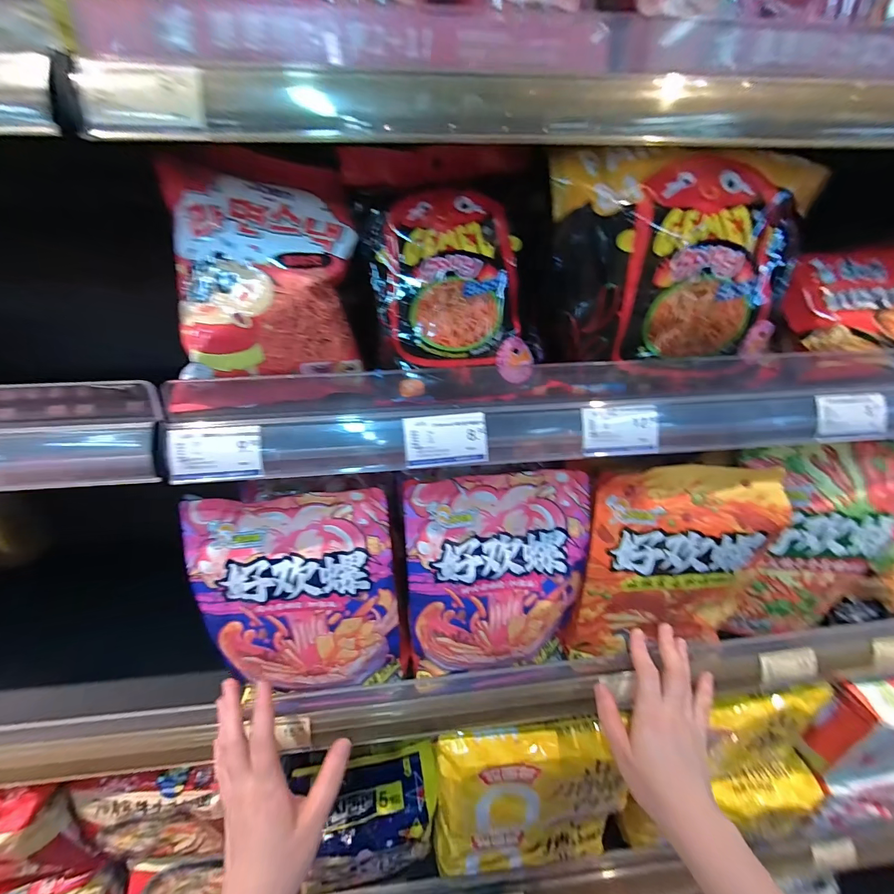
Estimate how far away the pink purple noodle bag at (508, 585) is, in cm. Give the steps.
Edge pixels: (496, 473), (496, 667)
Real size: about 19.9 cm
Apparent size = 667 - 473 = 194 px
Focal length: about 390 px
Distance from the camera = focal length * real size / apparent size = 390 * 19.9 / 194 = 40.0 cm
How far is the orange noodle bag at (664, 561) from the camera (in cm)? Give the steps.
Edge pixels: (591, 519), (791, 519)
Real size: about 20.5 cm
Apparent size = 791 - 591 = 200 px
Distance from the camera = focal length * real size / apparent size = 390 * 20.5 / 200 = 40.0 cm
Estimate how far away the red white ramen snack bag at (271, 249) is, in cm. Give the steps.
Edge pixels: (243, 148), (243, 377)
Real size: about 18.0 cm
Apparent size = 377 - 148 = 229 px
Distance from the camera = focal length * real size / apparent size = 390 * 18.0 / 229 = 30.7 cm
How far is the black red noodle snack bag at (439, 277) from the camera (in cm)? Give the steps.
Edge pixels: (444, 187), (444, 368)
Real size: about 14.7 cm
Apparent size = 368 - 187 = 181 px
Distance from the camera = focal length * real size / apparent size = 390 * 14.7 / 181 = 31.7 cm
